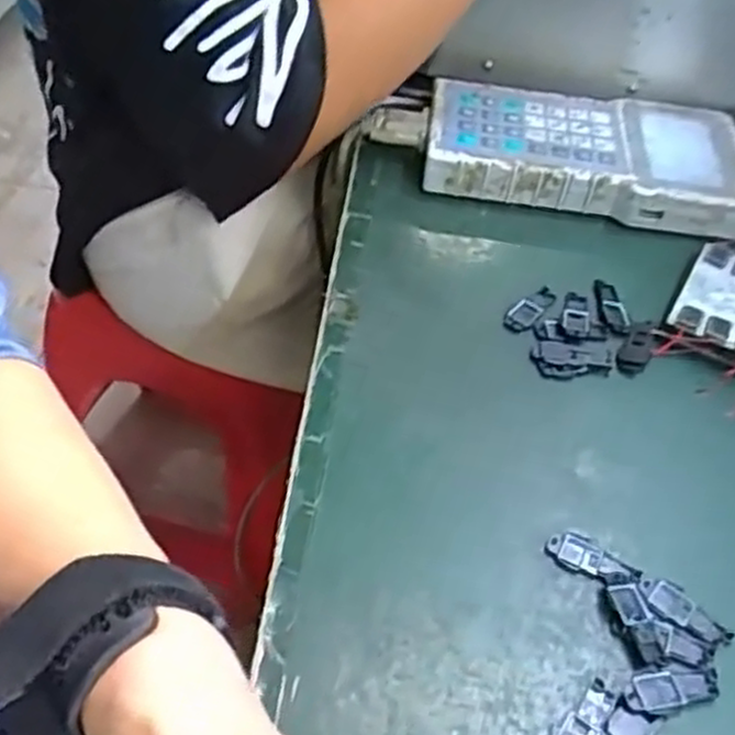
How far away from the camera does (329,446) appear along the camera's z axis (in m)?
0.395

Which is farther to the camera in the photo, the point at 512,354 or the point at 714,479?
the point at 512,354

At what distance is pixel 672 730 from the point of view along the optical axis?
315 mm

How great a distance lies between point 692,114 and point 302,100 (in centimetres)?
26.5

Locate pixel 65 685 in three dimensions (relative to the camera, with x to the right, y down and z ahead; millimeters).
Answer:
(-75, 78, 212)

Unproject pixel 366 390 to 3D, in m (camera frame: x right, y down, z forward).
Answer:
(0.000, 0.011, 0.419)

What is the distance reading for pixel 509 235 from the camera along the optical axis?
1.674 ft

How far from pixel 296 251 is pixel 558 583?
0.416 meters

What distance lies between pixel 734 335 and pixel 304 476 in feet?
0.783

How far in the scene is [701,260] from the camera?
1.586 ft

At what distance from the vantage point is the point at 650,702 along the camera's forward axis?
0.321 metres

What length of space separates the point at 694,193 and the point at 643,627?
0.278 meters

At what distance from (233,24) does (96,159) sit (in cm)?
29.4

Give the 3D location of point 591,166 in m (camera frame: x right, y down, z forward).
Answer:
(0.135, -0.122, 0.511)

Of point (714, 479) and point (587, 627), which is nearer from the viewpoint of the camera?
point (587, 627)

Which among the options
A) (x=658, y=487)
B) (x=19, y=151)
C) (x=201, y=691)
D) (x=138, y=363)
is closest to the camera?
(x=201, y=691)

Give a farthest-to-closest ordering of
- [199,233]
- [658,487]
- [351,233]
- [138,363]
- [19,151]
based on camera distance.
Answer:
[19,151], [138,363], [199,233], [351,233], [658,487]

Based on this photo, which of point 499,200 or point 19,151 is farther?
point 19,151

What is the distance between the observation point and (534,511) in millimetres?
378

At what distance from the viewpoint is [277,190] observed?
70.3 centimetres

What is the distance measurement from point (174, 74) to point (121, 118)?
14.9 cm

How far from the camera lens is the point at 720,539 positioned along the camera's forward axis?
1.242ft

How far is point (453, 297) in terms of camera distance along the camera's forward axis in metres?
0.467
